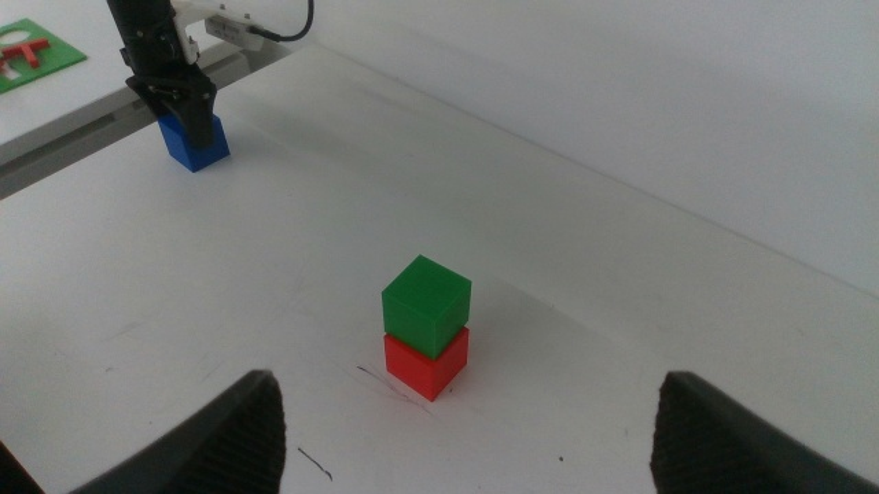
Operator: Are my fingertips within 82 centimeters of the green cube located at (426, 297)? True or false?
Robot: true
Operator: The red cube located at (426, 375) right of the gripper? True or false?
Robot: false
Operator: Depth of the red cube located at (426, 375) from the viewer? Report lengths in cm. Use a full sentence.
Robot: From where the picture was taken, the red cube located at (426, 375) is about 49.1 centimeters away.
